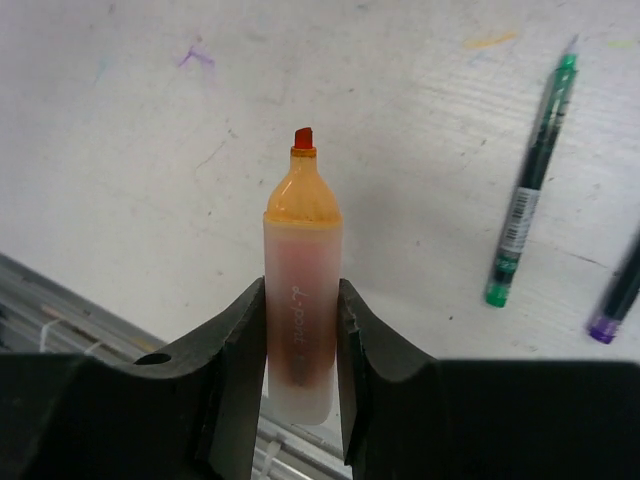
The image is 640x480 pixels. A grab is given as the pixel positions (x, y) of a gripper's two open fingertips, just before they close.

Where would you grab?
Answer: [[492, 182], [565, 196]]

